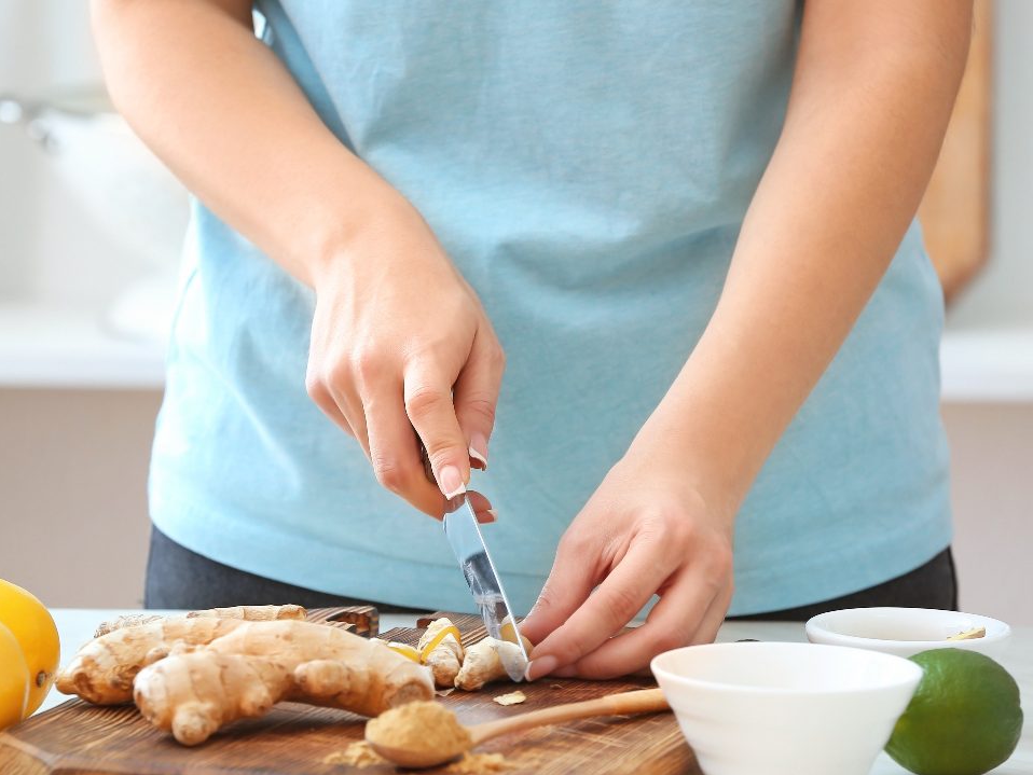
Query: Is the wooden spoon at less than 2300 millimeters from the camera?
Result: yes
Query: The wooden spoon located at (517, 725) to the kitchen knife located at (482, 575), how far, in mm?
Result: 156 millimeters
Query: Which one is more distant from the lens: the white ceramic bowl located at (786, 719) or pixel (170, 528)?
Result: pixel (170, 528)
Query: Compared with the ginger root located at (271, 677), is pixel (517, 100) farther from the camera?
Result: yes
